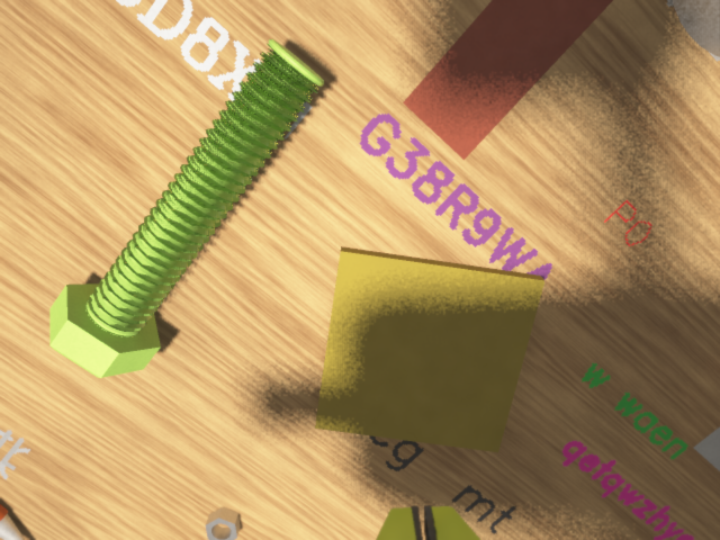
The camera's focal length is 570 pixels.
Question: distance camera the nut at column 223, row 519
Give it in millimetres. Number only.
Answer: 183

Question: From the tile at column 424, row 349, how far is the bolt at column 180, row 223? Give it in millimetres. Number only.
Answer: 75

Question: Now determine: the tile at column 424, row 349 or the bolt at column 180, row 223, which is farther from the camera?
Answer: tile

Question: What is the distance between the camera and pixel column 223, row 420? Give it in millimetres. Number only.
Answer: 177

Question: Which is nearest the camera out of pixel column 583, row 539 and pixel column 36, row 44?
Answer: pixel column 36, row 44

